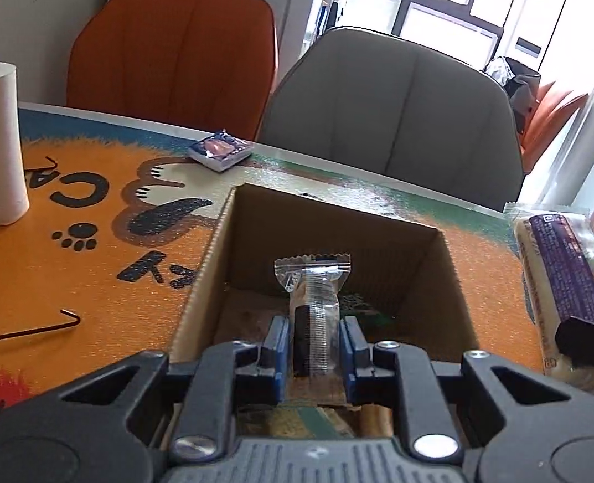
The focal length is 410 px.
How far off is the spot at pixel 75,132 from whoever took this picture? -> 48.5 cm
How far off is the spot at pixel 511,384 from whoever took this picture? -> 8.2 cm
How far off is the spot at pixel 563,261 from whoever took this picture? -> 19.4 cm
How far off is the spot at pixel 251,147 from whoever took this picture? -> 51.8 cm
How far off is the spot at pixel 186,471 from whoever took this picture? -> 5.5 cm
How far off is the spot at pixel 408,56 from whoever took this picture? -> 69.0 cm
